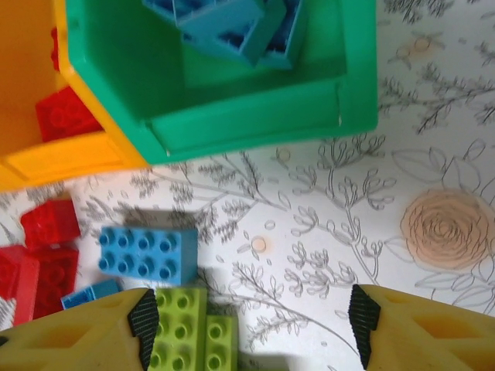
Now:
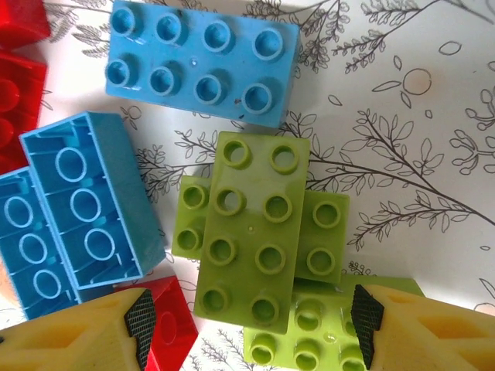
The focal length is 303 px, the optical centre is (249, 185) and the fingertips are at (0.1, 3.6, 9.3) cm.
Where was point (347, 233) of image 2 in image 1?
[242, 340]
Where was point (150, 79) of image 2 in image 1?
[118, 266]
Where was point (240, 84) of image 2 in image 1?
[157, 265]
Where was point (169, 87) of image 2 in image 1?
[125, 271]
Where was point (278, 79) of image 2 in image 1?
[175, 259]
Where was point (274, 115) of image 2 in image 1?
[176, 279]
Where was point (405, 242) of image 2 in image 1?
[277, 343]
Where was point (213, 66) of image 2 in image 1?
[145, 257]
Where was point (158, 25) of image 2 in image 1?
[118, 240]
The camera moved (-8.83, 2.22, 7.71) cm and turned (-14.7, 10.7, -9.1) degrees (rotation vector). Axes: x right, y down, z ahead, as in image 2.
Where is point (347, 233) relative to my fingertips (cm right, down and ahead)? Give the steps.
Match in image 1: (242, 340)
Lens distortion: small
With the camera's turn undone = (242, 340) rotated by (14.7, -10.7, 9.1) degrees = (170, 247)
Shift in x = 170 - 347 = -177 px
Pixels from centre = 170 - 249 = -79 px
Depth = (focal length * move right - pixels from centre * move ahead) / shift = (303 * (-8.83) - (-79) * 7.71) / (-177) = (-2675.49 - (-609.09)) / (-177) = -2066.4 / (-177) = 11.7 cm
Right of the camera = (x - centre x) * depth / focal length = (347 - 249) * 11.7 / 303 = 3.8 cm
Down from the camera = (y - centre y) * depth / focal length = (233 - 185) * 11.7 / 303 = 1.9 cm
Offset = (right, down, depth) - fingertips = (3.8, 1.9, 11.7) - (0.1, 3.6, 9.3) = (3.7, -1.7, 2.4) cm
Between the fingers? no
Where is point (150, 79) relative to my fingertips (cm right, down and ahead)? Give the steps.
Match in image 1: (118, 266)
Lens distortion: small
With the camera's turn undone = (118, 266) rotated by (14.7, -10.7, 9.1) degrees = (43, 163)
Shift in x = 43 - 150 = -107 px
Pixels from centre = 43 - 249 = -206 px
Depth = (focal length * move right - pixels from centre * move ahead) / shift = (303 * (-8.83) - (-206) * 7.71) / (-107) = (-2675.49 - (-1588.26)) / (-107) = -1087.23 / (-107) = 10.2 cm
Right of the camera = (x - centre x) * depth / focal length = (150 - 249) * 10.2 / 303 = -3.3 cm
Down from the camera = (y - centre y) * depth / focal length = (79 - 185) * 10.2 / 303 = -3.6 cm
Offset = (right, down, depth) - fingertips = (-3.3, -3.6, 10.2) - (0.1, 3.6, 9.3) = (-3.4, -7.2, 0.9) cm
Between the fingers? no
